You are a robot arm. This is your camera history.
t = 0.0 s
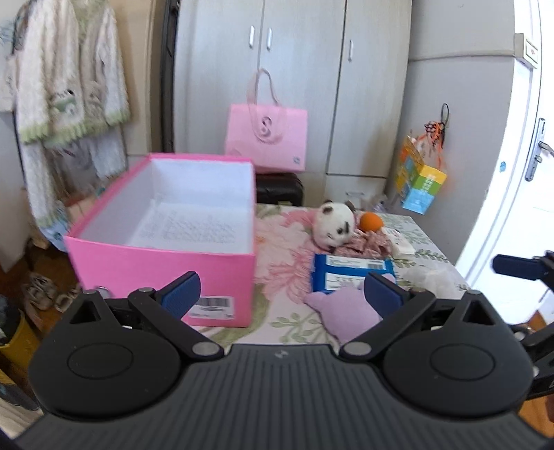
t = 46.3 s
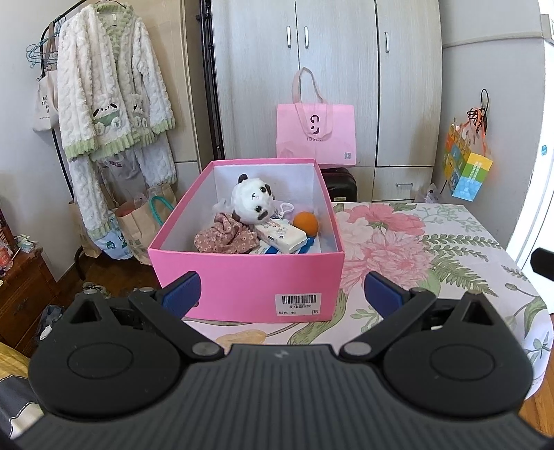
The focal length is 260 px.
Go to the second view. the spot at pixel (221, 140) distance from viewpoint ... 44.8 inches
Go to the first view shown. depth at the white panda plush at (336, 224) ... 15.8 inches
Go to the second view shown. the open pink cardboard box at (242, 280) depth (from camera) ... 10.1 inches
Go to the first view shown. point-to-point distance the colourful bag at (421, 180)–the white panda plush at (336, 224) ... 23.3 inches
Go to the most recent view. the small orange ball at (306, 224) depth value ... 16.5 inches
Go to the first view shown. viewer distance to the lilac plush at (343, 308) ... 10.9 inches
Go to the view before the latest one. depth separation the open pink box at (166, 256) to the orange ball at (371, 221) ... 10.5 inches
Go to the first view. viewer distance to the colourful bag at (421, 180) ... 31.8 inches
